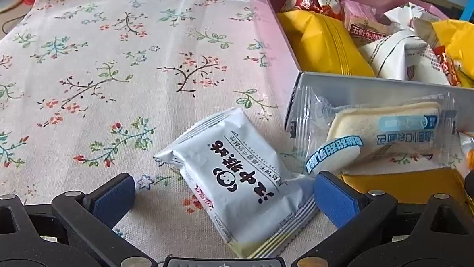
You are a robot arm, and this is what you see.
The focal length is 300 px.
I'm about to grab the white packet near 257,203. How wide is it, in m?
Approx. 0.05 meters
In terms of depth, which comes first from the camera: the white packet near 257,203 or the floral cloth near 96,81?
The white packet
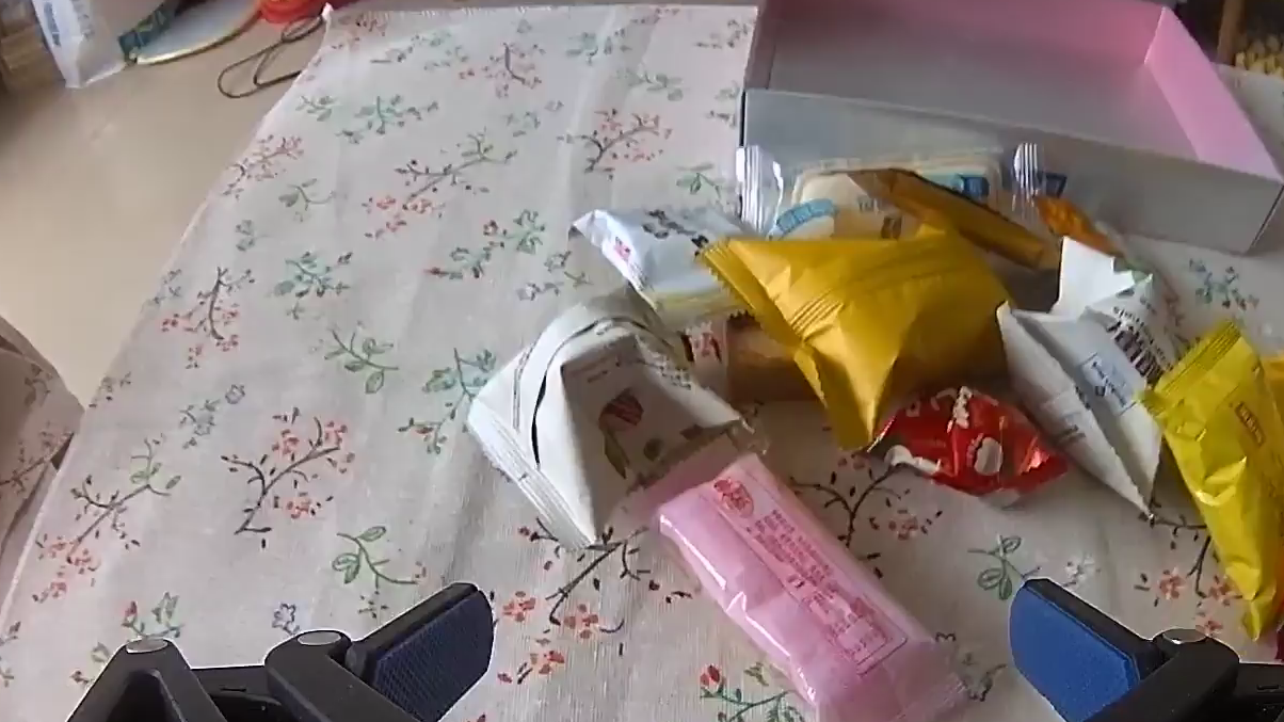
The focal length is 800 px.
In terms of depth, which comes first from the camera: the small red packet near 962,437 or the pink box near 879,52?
The small red packet
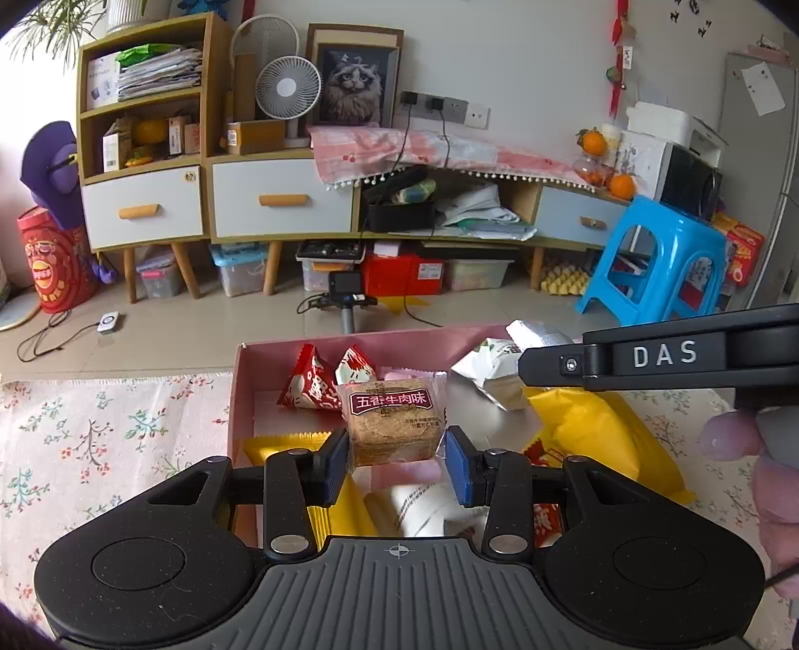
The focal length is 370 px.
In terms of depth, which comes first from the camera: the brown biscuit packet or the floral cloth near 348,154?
The brown biscuit packet
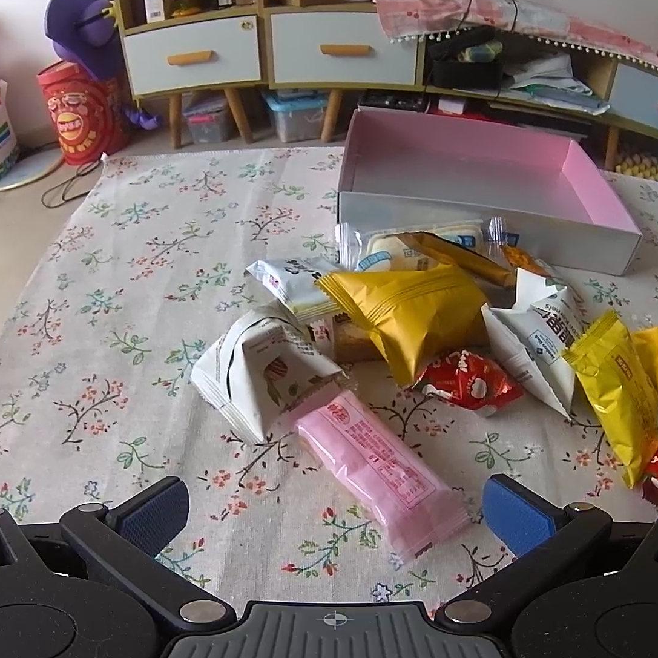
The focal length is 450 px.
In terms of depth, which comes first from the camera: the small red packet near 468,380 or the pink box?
The small red packet
